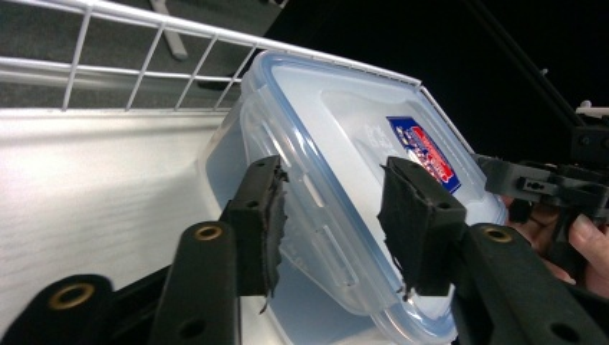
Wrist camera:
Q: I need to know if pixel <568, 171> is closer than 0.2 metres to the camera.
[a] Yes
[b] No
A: [b]
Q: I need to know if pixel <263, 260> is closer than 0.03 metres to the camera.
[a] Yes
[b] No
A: [b]
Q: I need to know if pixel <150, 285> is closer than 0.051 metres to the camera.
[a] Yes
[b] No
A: [b]
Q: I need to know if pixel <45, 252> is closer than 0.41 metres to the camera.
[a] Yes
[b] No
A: [a]
